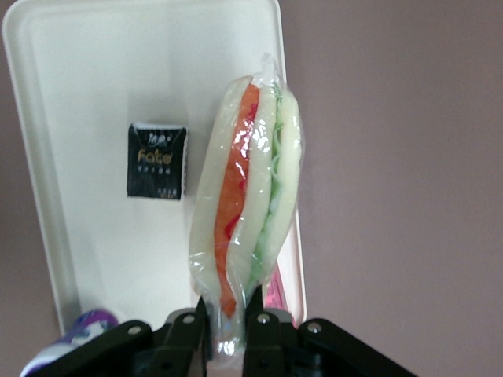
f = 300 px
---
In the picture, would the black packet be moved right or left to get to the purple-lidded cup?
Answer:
Left
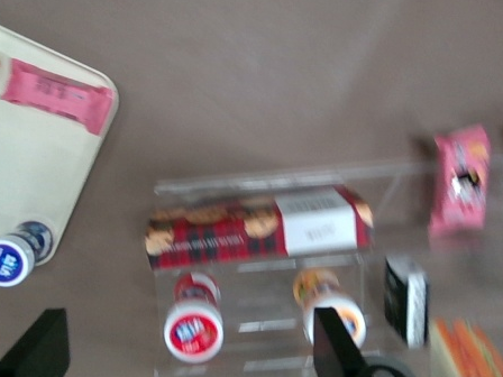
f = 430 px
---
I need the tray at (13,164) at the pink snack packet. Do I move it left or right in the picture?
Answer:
Right
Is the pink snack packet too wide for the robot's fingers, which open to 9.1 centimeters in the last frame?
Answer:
Nope
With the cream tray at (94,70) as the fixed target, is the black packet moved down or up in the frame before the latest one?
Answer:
Up
